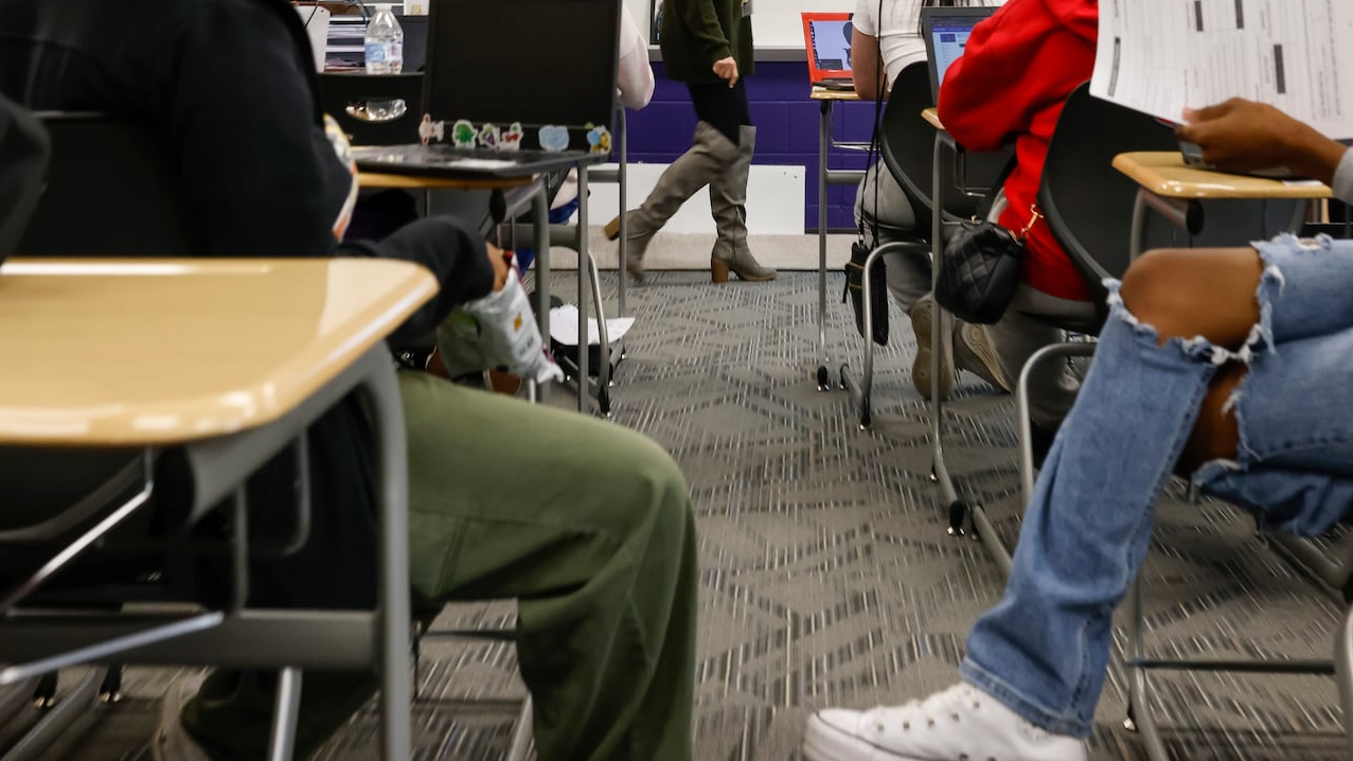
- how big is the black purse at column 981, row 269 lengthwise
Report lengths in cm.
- 17.6 centimeters
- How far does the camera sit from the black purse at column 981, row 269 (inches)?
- 87.5 inches
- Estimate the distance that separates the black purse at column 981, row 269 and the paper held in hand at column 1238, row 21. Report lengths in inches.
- 22.3 inches
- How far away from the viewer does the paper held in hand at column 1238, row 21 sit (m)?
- 1.781 meters
